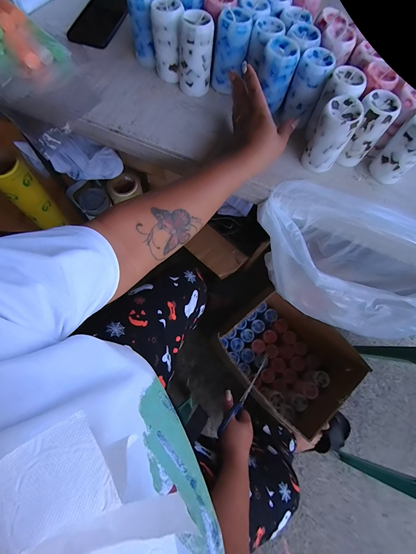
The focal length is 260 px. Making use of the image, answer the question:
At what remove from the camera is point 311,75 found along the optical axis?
0.370m

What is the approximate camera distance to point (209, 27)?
379 mm

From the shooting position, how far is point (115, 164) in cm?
82.4

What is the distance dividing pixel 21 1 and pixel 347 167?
0.661 meters

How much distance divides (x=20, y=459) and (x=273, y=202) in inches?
16.02

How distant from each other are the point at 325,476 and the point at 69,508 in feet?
3.729

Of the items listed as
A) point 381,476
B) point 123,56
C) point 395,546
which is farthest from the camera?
point 395,546

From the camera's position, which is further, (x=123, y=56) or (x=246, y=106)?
(x=123, y=56)

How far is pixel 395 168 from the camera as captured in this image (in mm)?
389

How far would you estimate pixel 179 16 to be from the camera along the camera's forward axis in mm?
380

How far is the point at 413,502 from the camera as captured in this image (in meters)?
0.954

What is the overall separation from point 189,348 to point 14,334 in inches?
35.11

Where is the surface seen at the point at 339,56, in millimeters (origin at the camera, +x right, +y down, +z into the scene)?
(195, -327, 388)

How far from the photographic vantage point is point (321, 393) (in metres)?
0.823

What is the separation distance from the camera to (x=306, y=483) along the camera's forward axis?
920 mm

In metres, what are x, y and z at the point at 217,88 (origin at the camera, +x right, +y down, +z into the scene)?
(0.017, -0.330, 0.457)

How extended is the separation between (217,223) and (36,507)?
0.970 meters

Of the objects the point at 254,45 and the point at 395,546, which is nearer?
the point at 254,45

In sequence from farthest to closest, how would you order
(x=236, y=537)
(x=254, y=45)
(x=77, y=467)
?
1. (x=254, y=45)
2. (x=236, y=537)
3. (x=77, y=467)

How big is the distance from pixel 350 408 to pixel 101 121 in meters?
1.210

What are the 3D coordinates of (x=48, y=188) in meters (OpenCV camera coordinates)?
(-0.665, -0.370, 1.092)

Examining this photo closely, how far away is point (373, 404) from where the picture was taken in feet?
3.349

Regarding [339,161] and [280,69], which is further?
[339,161]
